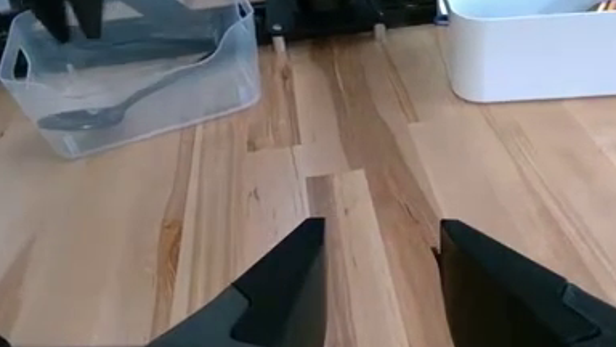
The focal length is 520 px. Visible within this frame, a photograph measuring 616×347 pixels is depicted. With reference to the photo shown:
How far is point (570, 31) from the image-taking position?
0.376m

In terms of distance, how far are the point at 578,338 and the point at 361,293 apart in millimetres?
255

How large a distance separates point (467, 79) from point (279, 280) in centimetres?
38.4

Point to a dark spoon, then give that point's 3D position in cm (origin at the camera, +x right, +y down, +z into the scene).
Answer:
(117,111), at (-15.4, -5.1, 43.1)

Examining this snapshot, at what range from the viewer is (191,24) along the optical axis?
0.526 metres

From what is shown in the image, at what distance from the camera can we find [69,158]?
0.437 m

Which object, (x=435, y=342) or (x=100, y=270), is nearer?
(x=435, y=342)

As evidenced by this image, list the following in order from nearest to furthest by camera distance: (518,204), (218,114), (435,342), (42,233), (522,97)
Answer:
(435,342) < (518,204) < (42,233) < (522,97) < (218,114)

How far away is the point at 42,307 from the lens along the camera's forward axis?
0.329 metres

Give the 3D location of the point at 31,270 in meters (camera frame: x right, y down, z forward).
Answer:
(-0.179, 0.063, 0.352)

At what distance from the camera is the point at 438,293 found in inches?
11.89

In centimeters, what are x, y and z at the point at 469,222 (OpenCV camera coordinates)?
(10.7, 3.2, 33.9)

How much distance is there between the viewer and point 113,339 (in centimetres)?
30.6

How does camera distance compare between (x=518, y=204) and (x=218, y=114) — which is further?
(x=218, y=114)

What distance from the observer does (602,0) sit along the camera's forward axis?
18.77 inches

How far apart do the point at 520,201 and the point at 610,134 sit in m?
0.110

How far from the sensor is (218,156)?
420 mm

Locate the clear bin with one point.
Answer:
(130, 68)

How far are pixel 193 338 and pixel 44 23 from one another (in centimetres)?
38.8
